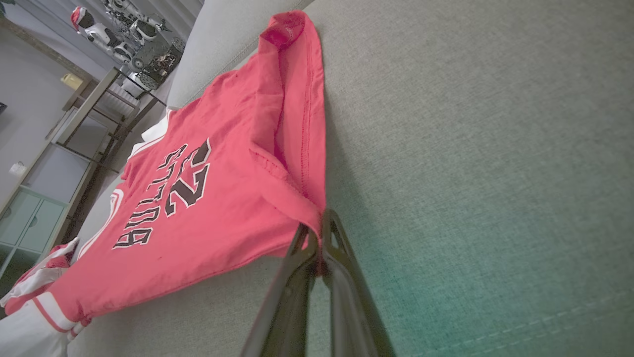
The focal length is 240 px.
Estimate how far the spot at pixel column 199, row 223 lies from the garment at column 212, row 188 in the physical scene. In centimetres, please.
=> 3.4 centimetres
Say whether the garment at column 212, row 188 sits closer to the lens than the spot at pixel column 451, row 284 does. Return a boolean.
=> false
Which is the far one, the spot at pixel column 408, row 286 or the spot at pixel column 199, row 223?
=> the spot at pixel column 199, row 223
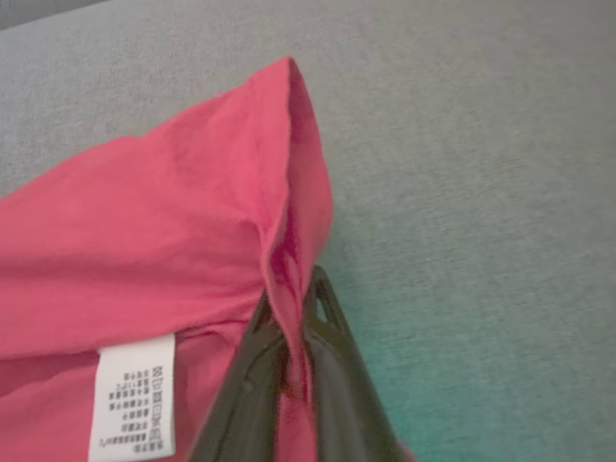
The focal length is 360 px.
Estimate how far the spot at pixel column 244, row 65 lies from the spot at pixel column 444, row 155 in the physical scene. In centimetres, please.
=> 13.3 centimetres
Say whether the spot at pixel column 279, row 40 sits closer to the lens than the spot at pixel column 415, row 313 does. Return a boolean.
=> false
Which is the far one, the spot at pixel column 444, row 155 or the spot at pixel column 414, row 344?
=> the spot at pixel column 444, row 155
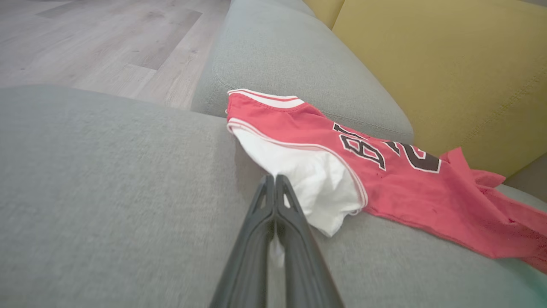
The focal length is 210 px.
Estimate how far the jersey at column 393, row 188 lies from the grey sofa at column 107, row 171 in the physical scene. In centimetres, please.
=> 28.6 centimetres
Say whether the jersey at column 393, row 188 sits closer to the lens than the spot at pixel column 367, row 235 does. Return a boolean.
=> false
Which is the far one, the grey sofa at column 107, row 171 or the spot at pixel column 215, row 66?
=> the spot at pixel column 215, row 66
